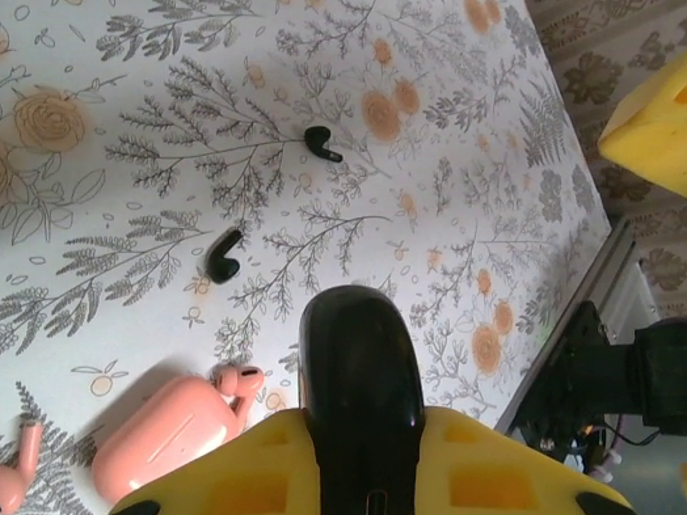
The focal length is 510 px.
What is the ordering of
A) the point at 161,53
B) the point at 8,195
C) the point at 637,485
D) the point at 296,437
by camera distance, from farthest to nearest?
the point at 637,485
the point at 161,53
the point at 8,195
the point at 296,437

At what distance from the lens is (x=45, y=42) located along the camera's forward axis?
0.226 metres

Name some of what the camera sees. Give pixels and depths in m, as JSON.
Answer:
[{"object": "round black disc", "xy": [359, 370], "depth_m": 0.081}, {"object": "charging case", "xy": [167, 435], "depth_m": 0.212}, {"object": "metal edge rail", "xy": [608, 271], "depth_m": 0.617}]

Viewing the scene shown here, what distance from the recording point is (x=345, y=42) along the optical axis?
36.2 cm

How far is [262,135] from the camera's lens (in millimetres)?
298

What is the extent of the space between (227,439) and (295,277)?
0.325 ft

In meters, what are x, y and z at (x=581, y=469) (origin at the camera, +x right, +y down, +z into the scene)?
(0.229, 0.205, 0.484)

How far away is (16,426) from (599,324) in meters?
0.546

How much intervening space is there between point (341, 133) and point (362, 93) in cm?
4.3

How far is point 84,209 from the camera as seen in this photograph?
0.739 ft

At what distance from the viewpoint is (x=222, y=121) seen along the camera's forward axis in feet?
0.922

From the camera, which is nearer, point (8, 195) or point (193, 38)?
point (8, 195)

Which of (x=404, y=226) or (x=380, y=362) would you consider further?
(x=404, y=226)

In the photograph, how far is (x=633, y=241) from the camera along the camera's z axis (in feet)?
2.290

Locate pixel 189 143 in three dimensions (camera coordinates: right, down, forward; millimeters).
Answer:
(-80, -59, 266)

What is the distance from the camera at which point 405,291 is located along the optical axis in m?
0.358

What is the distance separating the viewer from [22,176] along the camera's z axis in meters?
0.212

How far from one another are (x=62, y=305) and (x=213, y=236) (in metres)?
0.078
